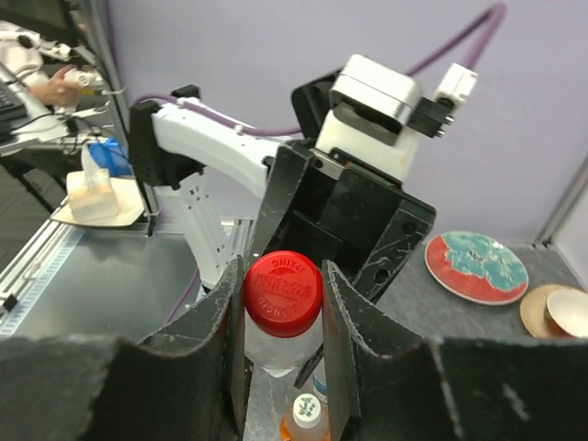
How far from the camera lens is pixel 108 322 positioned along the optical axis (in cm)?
71.3

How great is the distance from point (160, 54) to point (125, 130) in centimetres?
17.8

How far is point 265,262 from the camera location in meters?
0.138

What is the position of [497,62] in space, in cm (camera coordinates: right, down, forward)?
(38.5, -29.7, 66.6)

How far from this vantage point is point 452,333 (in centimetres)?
69.8

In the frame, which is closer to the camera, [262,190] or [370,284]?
[370,284]

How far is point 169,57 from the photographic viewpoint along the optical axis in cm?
68.7

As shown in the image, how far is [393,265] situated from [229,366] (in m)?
0.152

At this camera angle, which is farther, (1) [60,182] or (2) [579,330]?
(1) [60,182]

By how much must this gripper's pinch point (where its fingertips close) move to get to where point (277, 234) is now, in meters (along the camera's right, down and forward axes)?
(-0.008, -0.012, 0.081)

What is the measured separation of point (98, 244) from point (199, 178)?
19.81 inches

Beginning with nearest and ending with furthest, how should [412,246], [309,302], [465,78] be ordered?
1. [309,302]
2. [465,78]
3. [412,246]

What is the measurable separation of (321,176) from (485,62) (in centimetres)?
61.4

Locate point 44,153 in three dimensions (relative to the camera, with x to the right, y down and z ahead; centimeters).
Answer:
(-95.8, -26.0, 137.4)

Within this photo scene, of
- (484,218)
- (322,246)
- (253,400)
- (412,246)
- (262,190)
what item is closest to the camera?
(412,246)

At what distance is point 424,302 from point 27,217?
241.1 cm

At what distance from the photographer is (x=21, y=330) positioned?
0.697m

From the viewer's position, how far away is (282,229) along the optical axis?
0.784ft

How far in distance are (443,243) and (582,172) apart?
33.6 centimetres

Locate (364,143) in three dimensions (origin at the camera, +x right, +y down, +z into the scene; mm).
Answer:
(43, -46, 215)

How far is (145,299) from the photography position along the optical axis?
0.756m

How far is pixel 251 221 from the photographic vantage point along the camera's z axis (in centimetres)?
94.6

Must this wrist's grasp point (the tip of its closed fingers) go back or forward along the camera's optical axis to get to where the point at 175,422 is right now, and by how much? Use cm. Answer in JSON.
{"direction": "back", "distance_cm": 9.9}

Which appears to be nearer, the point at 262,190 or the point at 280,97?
the point at 262,190

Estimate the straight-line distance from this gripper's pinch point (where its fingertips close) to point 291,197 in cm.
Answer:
7.8

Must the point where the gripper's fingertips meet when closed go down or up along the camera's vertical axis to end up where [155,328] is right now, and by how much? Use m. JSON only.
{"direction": "down", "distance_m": 0.190}

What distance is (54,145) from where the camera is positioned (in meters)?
1.250
